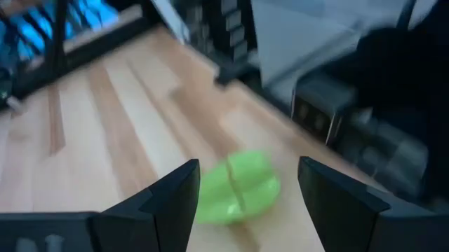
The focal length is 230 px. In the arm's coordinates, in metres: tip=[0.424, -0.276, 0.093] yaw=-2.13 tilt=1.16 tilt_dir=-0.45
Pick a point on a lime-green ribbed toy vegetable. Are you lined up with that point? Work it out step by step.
Lime-green ribbed toy vegetable: at (240, 185)
Spot straight below the gripper: (269, 240)
Offset right in the image ≈ -0.013 m
Offset up in the image ≈ 0.026 m
Image right, in the arm's axes = (cos(yaw), sin(yaw)) = (cos(-2.13), sin(-2.13)) = (-0.531, -0.848)
Image up, in the arm's axes = (-sin(yaw), cos(yaw)) = (0.848, -0.531)
Move = offset right × image right + offset up × image up = -0.013 × (-0.531, -0.848) + 0.026 × (0.848, -0.531) = (0.029, -0.003) m
Target = tip + move = (0.424, -0.276) + (0.029, -0.003) = (0.453, -0.279) m
Distance to move = √(0.029² + (-0.003)²) = 0.029 m
Lined up (within 0.02 m)? 0.029 ≥ 0.02, so no
